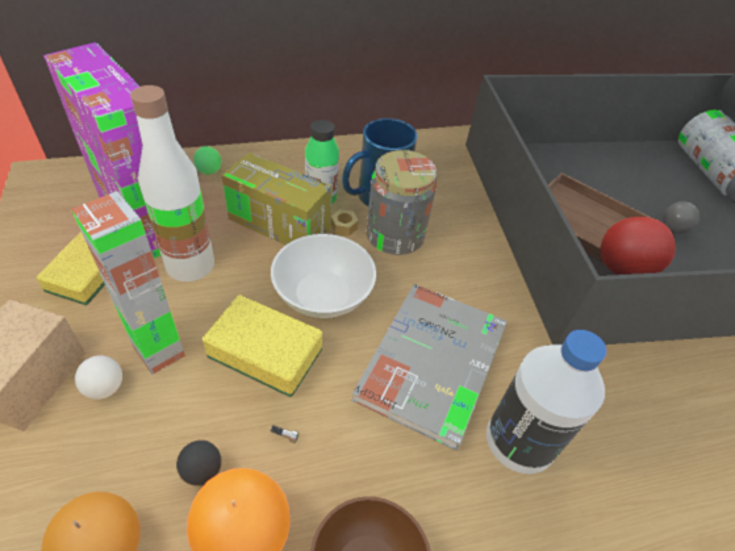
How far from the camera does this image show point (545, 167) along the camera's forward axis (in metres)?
0.85

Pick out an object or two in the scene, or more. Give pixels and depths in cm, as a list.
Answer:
- nut [347,218]: 72.6 cm
- bottle [322,155]: 68.9 cm
- bowl [322,275]: 65.8 cm
- ball [199,462]: 45.6 cm

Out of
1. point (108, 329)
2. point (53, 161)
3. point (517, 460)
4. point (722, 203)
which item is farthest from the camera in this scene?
point (722, 203)

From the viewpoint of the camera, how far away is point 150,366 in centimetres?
53.9

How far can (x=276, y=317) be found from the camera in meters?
0.57

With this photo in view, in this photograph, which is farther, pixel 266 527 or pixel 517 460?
pixel 517 460

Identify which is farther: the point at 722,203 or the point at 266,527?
the point at 722,203

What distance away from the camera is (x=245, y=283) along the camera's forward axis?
64.5 centimetres

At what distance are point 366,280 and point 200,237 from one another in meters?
0.20

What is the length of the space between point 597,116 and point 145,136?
697 mm

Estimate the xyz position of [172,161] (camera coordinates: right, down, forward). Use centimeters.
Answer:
(-19.6, -11.5, 52.7)

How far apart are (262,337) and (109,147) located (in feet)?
0.81

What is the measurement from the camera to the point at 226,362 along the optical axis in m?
0.56

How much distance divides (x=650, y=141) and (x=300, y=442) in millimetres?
784

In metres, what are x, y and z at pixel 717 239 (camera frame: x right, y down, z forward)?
(0.490, -0.050, 0.764)

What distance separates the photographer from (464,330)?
606 mm

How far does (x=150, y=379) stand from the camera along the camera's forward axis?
0.55 metres

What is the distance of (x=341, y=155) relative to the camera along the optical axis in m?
0.83
